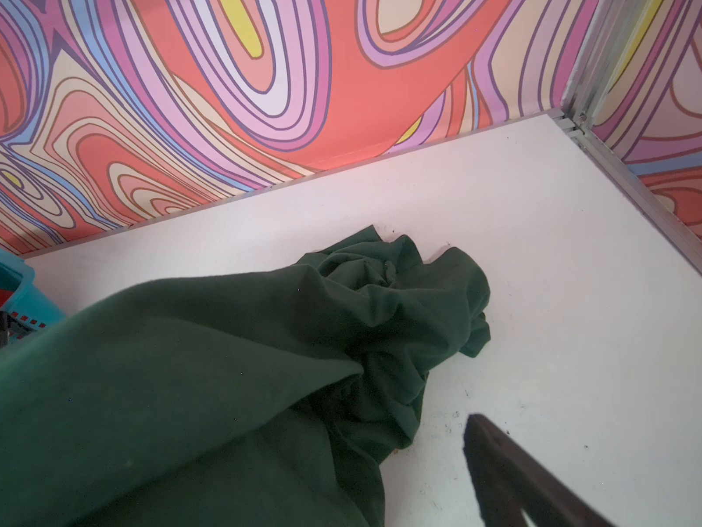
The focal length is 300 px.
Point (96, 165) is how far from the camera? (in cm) 46 cm
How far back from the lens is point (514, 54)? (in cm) 44 cm
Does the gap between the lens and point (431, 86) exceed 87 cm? nope
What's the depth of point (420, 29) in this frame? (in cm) 40 cm
